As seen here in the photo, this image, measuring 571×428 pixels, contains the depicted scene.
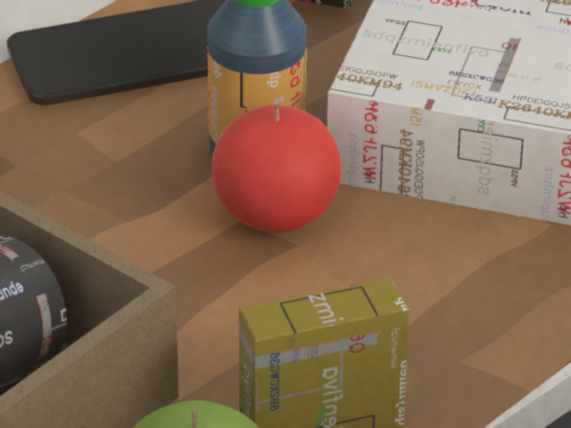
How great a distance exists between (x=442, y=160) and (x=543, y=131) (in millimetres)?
65

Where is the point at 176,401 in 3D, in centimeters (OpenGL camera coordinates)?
(-5.7, -9.9, -137.9)

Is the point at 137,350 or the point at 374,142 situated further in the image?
the point at 374,142

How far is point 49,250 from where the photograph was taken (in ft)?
4.52

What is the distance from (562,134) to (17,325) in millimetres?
335

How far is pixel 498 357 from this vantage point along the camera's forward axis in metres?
1.41

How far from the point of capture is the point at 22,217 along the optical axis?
1381 millimetres

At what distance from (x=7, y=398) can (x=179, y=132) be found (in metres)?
0.34

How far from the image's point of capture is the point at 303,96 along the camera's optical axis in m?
1.52

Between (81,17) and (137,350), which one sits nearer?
(137,350)

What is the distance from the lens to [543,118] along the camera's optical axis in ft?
4.83

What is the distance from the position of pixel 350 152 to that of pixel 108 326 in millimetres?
256

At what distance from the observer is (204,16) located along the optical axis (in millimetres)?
1654

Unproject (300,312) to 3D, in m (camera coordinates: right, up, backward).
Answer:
(0.007, -0.049, -1.310)

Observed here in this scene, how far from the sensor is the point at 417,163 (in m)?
1.50

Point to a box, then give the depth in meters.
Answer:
(326, 358), 1.315 meters

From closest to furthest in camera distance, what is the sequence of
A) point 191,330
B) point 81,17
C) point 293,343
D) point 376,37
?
point 293,343 < point 191,330 < point 376,37 < point 81,17

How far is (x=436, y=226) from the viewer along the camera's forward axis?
1499 mm
